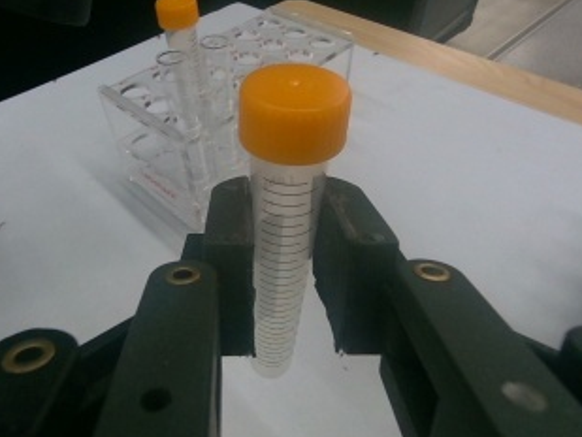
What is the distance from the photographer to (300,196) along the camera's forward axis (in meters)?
0.08

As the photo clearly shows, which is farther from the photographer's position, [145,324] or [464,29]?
[464,29]

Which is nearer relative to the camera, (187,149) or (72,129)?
(187,149)

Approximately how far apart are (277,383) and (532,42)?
2.27 m

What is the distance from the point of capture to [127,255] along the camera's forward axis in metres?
0.24

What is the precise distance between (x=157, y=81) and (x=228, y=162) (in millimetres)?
66

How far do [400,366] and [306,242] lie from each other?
1.25 inches

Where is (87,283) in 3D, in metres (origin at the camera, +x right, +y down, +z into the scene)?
(-0.118, 0.038, 0.228)

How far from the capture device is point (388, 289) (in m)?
0.08

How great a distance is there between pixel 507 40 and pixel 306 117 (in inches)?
89.85

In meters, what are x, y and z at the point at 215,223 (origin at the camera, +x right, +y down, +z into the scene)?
(-0.015, 0.001, 0.082)

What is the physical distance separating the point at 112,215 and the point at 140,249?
3.8cm

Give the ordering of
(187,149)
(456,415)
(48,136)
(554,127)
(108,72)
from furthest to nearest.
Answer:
(108,72), (554,127), (48,136), (187,149), (456,415)

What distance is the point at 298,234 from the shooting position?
0.09 m

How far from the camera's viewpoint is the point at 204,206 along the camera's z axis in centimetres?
24.6

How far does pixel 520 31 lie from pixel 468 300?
2411 mm

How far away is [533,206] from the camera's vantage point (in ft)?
0.93

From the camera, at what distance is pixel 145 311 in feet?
0.20

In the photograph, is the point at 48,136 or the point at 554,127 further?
the point at 554,127

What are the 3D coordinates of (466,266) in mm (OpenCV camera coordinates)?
(101, 28, 248)

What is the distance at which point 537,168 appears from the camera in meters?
0.31

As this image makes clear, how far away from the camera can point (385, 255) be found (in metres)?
0.08

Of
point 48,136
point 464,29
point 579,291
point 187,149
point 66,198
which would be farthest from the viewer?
point 464,29
